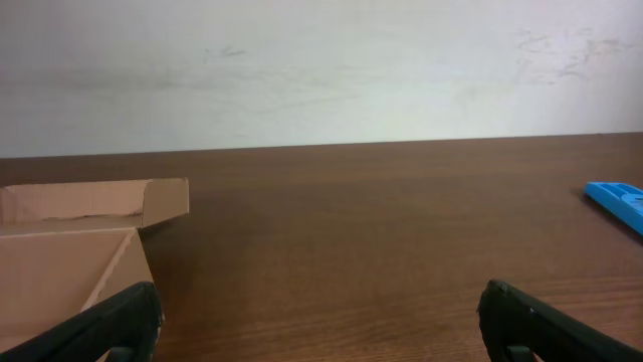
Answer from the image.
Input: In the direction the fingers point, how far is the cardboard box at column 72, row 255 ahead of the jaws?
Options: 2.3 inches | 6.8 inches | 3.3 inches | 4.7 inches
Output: 4.7 inches
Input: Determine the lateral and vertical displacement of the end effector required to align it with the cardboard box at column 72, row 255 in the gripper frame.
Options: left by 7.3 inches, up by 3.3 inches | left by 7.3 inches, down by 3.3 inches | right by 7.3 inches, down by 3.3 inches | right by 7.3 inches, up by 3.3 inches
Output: left by 7.3 inches, down by 3.3 inches
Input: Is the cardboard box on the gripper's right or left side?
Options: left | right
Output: left
